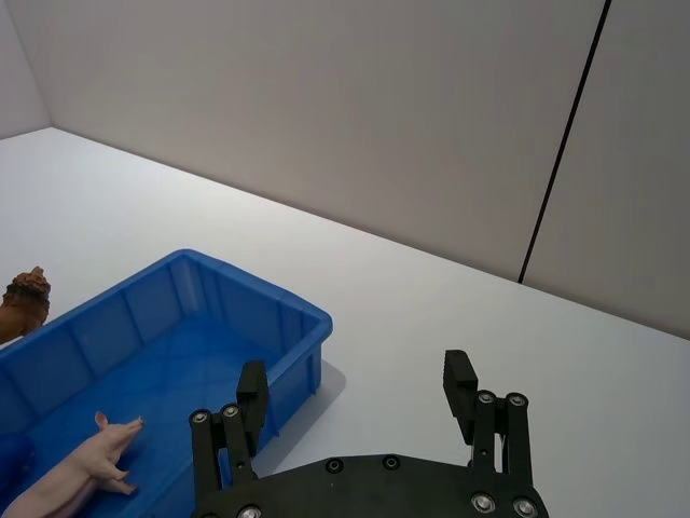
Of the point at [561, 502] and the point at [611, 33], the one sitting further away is the point at [611, 33].
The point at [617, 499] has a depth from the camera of 11.2 inches.
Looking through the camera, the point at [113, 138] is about 31.0 inches away.
